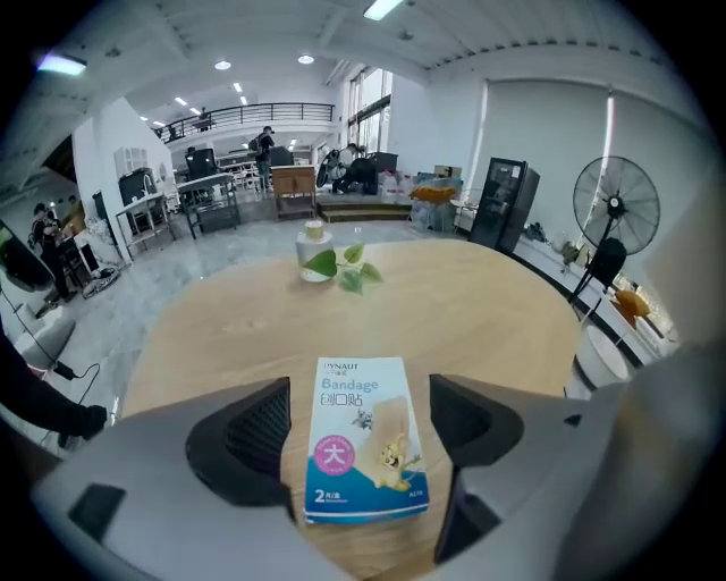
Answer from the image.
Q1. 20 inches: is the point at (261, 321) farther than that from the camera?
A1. No

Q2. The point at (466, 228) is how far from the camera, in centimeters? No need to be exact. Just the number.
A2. 240

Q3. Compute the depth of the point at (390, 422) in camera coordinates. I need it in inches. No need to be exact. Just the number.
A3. 5

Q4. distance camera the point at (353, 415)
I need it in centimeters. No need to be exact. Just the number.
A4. 14

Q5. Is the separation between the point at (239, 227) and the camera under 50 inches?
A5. No

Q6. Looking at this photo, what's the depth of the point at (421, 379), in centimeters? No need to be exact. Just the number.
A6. 18

